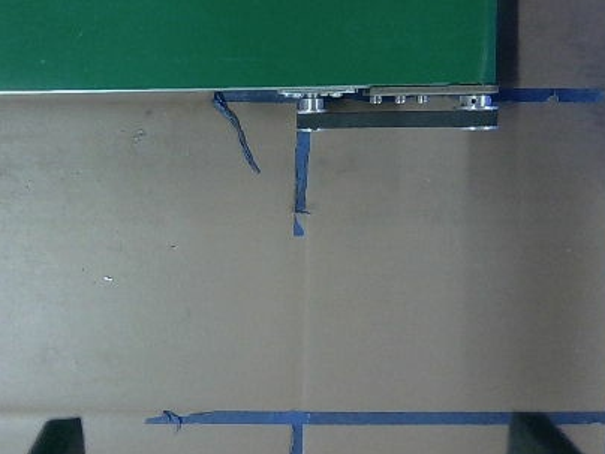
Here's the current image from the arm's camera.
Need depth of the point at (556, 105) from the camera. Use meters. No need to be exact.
0.51 m
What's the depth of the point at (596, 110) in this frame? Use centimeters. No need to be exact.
51 cm
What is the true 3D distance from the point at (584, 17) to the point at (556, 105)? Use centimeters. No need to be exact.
6 cm
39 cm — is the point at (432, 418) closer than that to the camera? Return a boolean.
false
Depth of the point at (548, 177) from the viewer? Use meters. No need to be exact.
0.52 m
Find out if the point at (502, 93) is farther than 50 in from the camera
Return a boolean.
false
